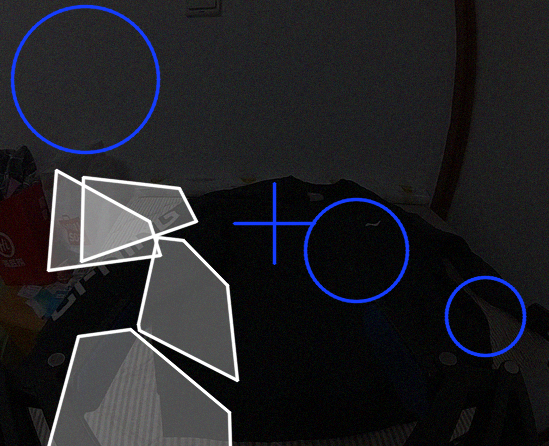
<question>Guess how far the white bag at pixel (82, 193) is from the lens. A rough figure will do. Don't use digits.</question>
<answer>fifty-four centimetres</answer>
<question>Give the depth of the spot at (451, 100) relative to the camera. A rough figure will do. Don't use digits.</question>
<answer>sixty-eight centimetres</answer>
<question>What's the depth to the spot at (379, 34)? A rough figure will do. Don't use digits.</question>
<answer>fifty-seven centimetres</answer>
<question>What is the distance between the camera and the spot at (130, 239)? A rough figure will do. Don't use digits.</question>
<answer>fifty centimetres</answer>
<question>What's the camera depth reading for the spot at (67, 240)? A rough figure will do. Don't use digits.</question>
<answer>fifty-eight centimetres</answer>
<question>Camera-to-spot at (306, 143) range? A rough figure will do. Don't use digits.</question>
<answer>seventy centimetres</answer>
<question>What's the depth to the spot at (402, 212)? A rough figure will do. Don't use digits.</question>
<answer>sixty-eight centimetres</answer>
